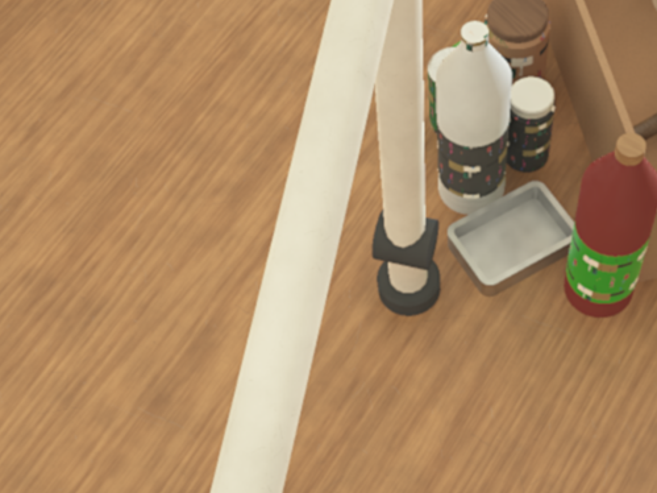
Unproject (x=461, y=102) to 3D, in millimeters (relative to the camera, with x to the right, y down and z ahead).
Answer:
(152, -164, 1311)

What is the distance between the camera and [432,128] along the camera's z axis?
1.577 m

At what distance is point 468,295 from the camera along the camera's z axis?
145.1cm

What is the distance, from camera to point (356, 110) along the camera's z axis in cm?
84.1

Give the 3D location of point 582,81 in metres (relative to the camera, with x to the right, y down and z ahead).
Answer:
(0.334, -0.218, 1.502)

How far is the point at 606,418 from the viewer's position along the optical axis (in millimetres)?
1351

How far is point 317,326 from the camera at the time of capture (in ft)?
2.623

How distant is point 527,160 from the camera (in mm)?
1503

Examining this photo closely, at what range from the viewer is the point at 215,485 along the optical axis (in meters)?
0.758

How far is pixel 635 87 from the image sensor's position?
158.4 centimetres

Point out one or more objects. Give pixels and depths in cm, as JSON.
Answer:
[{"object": "bottle", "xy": [473, 121], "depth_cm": 133.4}, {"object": "jar", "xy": [520, 32], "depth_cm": 147.9}]
